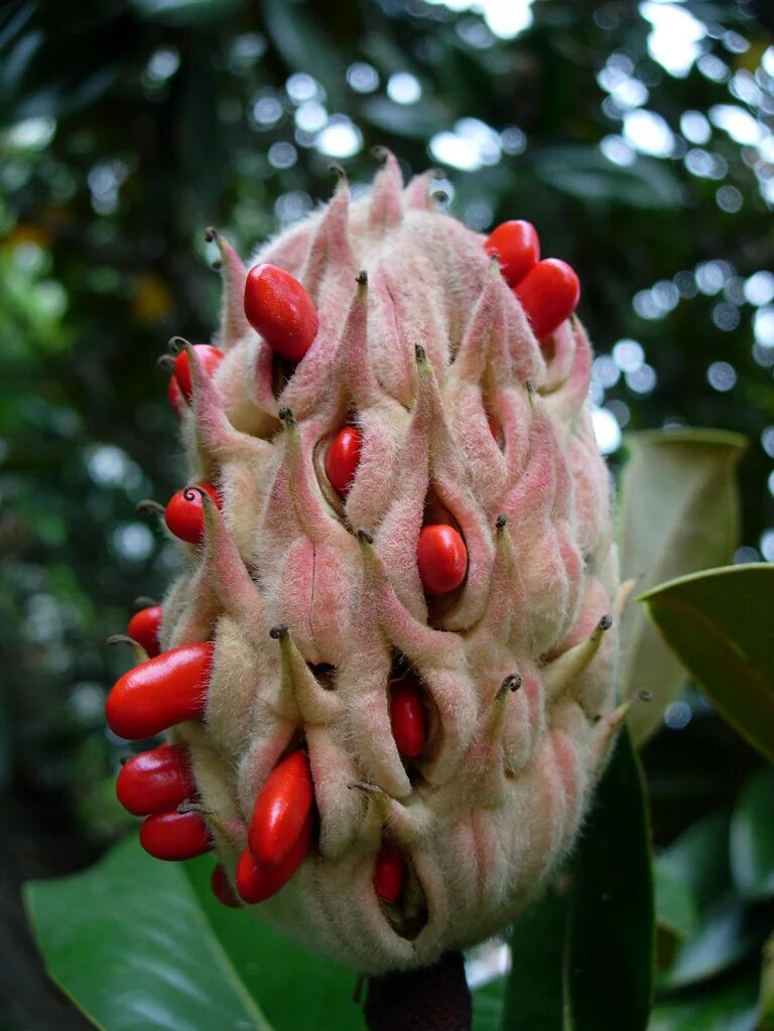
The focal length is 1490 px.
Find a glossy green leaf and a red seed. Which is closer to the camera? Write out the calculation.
Glossy green leaf: at (672, 545), depth: about 23.5 cm
Red seed: at (282, 809), depth: about 15.2 cm
Compare the depths: 15.2 < 23.5
Closer to the camera: red seed
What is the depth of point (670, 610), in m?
0.183
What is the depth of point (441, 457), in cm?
16.2
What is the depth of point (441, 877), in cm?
16.0
